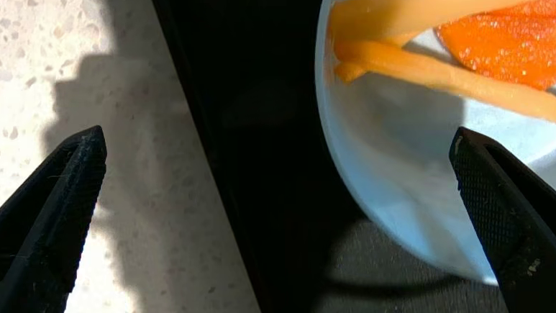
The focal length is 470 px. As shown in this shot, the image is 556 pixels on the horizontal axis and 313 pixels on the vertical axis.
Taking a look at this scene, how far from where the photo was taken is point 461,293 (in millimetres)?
194

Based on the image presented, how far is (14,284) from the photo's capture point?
0.228 ft

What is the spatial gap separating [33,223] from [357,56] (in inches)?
3.77

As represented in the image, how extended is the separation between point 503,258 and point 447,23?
0.07m

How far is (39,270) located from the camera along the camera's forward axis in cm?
7.8

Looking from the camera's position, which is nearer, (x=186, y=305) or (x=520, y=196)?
(x=520, y=196)

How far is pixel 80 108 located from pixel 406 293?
14.5 cm

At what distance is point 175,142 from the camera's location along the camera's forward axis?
6.72 inches

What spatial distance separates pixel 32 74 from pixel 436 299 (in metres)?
0.18

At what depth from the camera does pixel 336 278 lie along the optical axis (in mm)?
185

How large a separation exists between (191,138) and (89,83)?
0.04 meters

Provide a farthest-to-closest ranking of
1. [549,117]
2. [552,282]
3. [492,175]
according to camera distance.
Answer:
[549,117] → [492,175] → [552,282]

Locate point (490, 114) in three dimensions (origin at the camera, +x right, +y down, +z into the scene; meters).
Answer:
(0.070, -0.014, 0.162)

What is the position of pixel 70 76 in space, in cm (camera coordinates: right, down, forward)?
(-7.4, -2.8, 16.1)

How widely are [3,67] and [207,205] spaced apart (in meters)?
0.09

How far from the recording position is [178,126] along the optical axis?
0.554 ft

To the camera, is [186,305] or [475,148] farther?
[186,305]

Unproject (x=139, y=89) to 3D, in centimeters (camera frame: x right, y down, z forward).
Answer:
(-5.0, -2.4, 16.4)

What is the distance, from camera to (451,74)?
14.2 centimetres

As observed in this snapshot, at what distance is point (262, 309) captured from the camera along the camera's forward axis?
0.19 meters

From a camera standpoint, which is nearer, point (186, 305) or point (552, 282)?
point (552, 282)

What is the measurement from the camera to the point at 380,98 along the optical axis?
158mm

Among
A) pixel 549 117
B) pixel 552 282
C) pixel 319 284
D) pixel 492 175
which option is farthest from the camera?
pixel 319 284
